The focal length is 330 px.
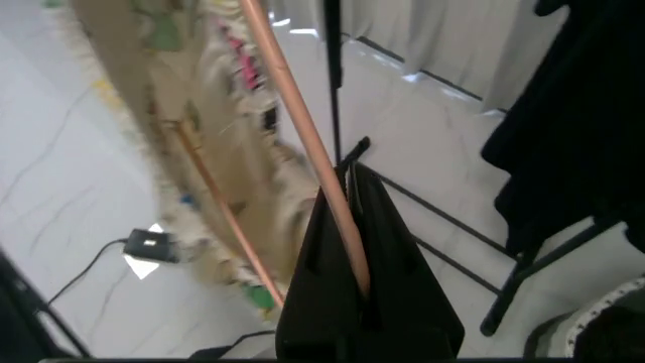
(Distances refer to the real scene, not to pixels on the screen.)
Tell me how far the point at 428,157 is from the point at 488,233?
1.214 feet

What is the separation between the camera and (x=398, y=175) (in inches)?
51.35

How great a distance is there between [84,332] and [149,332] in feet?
0.756

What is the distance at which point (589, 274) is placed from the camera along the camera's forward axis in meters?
1.043

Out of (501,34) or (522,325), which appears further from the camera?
(501,34)

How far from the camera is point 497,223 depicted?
116.4 centimetres

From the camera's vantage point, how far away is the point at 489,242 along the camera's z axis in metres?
1.128

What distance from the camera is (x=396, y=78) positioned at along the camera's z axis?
158.2cm

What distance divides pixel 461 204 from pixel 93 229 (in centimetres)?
142.6

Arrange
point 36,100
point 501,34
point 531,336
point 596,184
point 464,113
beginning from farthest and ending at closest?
point 36,100 → point 464,113 → point 501,34 → point 531,336 → point 596,184

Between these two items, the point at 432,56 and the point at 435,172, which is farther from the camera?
the point at 432,56

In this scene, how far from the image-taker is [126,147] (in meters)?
1.471

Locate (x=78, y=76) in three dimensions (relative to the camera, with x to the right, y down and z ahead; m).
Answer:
(-1.318, -0.583, 1.746)

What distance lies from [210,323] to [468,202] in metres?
1.006

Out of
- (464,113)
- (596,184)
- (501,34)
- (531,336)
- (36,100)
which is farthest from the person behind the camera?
(36,100)

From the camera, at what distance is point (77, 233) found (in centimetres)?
126.5

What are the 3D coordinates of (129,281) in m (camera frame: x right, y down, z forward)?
(-0.682, 0.351, 1.152)

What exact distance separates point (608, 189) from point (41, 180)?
6.234ft

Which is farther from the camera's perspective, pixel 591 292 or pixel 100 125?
pixel 100 125

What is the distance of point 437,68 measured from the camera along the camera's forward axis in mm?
1513

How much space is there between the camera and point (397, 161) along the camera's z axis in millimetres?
1340

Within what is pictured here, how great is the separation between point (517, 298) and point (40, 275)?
167.0 centimetres

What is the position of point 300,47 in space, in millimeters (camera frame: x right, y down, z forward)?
(-107, -731, 1753)
